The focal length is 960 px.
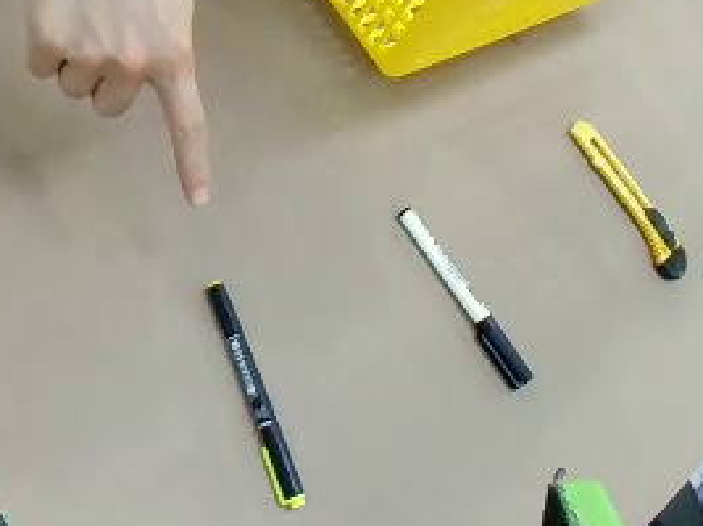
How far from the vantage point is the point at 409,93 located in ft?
2.221

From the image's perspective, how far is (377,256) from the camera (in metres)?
0.604

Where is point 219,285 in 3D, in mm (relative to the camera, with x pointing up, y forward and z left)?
(-13, 533, 74)

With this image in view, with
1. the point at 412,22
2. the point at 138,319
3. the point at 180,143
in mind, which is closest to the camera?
the point at 180,143

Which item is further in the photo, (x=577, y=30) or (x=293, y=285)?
(x=577, y=30)

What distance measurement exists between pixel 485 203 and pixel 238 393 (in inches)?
9.57

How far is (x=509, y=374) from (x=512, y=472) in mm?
63

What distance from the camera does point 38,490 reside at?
0.444 metres

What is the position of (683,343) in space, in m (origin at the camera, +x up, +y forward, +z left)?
(-0.062, 0.707, -0.257)

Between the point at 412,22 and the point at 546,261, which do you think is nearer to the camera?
the point at 412,22

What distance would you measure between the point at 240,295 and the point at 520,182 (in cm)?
25.0

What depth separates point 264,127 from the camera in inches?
23.72

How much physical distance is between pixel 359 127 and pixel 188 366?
21.9 cm

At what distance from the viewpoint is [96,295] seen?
503mm

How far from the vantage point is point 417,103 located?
26.66 inches

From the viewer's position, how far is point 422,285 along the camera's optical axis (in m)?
0.609

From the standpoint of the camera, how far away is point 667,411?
66.9 cm
